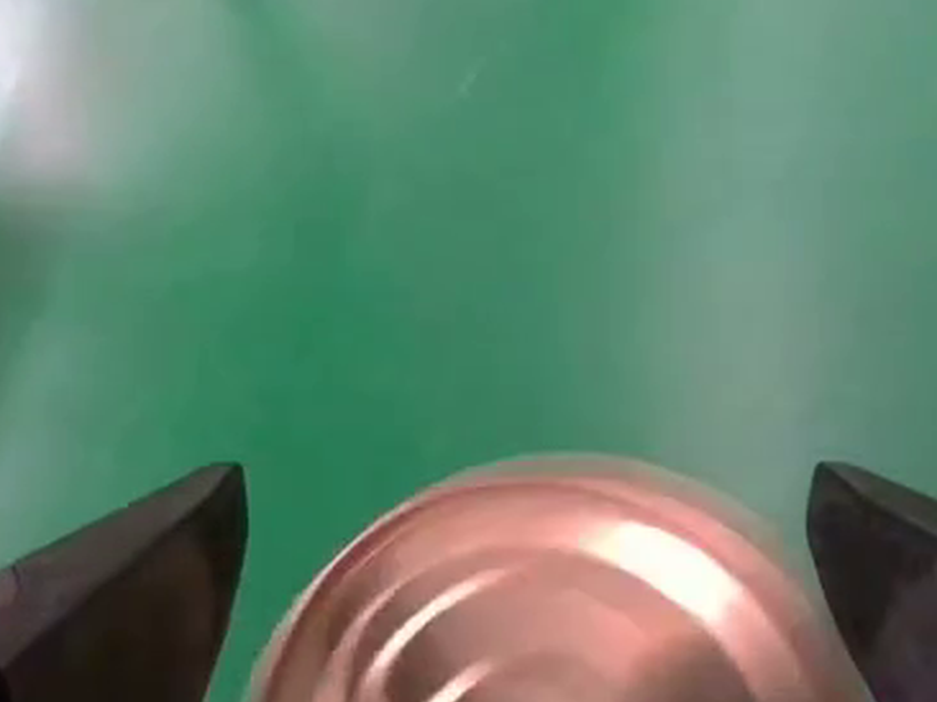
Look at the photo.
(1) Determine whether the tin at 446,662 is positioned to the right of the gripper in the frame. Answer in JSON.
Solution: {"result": false}
